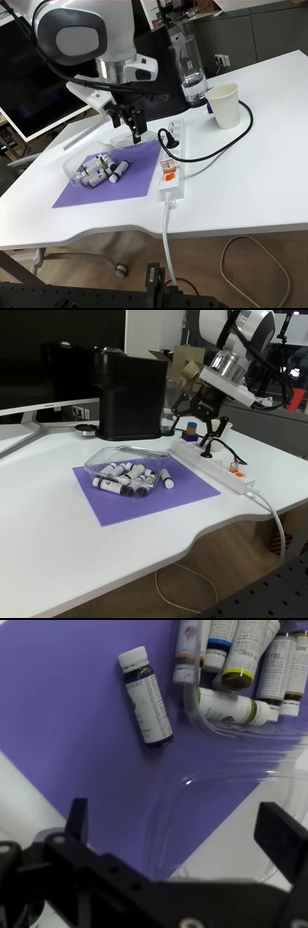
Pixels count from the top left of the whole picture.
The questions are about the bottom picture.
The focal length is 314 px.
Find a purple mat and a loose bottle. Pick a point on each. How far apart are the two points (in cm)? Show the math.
Purple mat: at (45, 697), depth ≈ 23.4 cm
Loose bottle: at (145, 699), depth ≈ 23.9 cm
Gap in the image plane ≈ 7.5 cm
Depth gap = 23.9 - 23.4 = 0.5 cm
Straight-line distance = sqrt(gap in the image plane^2 + depth gap^2) = sqrt(7.5^2 + 0.5^2) = 7.5 cm
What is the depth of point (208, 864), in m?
0.327
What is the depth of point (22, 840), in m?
0.249
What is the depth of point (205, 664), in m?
0.259
